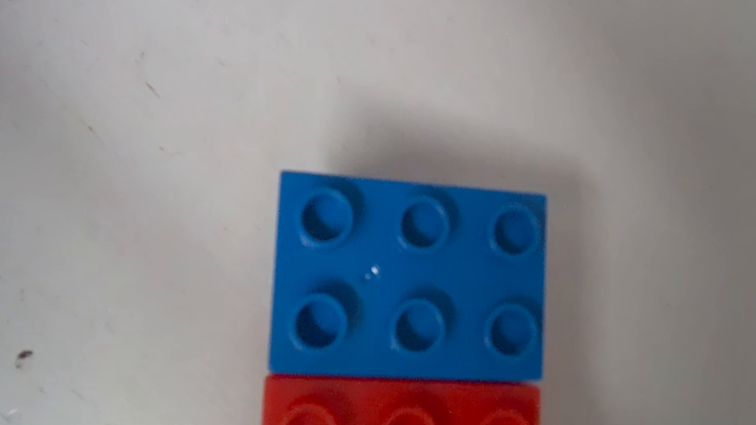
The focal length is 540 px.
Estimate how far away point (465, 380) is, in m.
0.084
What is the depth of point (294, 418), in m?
0.079
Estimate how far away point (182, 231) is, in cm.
11.2
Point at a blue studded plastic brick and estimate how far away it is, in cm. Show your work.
Pixel: (408, 292)
Edges: (275, 272), (543, 285)
Span in the image = sqrt((543 - 275)^2 + (285 - 272)^2) = 268 px
Physical span ≈ 4.1 cm
Distance from the camera = focal length * physical span / span in the image = 540 * 4.1 / 268 = 8.3 cm
